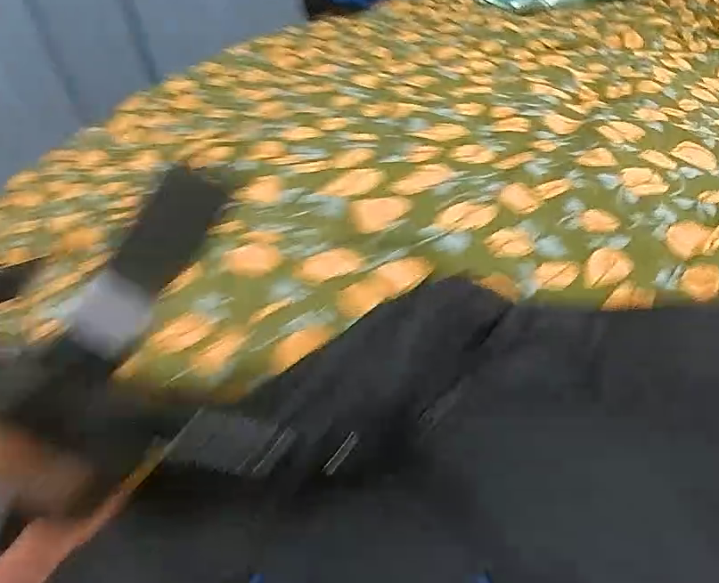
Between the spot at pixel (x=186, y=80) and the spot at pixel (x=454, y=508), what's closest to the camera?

the spot at pixel (x=454, y=508)

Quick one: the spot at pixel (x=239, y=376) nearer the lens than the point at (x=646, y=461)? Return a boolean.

false

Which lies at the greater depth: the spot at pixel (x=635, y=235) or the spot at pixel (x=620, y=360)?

the spot at pixel (x=635, y=235)

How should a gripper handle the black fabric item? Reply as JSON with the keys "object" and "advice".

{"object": "black fabric item", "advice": "Pinch a loose fold or strap firmly, lift slowly, and avoid catching the patterned cloth underneath."}

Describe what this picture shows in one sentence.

A blurry view shows a black fabric item with straps lying on a green cloth covered in an orange and pale blue floral or fruit-like pattern.

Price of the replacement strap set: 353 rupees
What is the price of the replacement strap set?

The replacement strap set costs 353 rupees.

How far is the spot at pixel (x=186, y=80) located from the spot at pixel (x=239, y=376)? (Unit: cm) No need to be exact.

about 76cm

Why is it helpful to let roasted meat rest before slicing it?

Resting helps the meat hold on to its juices, so less runs out when it is cut.

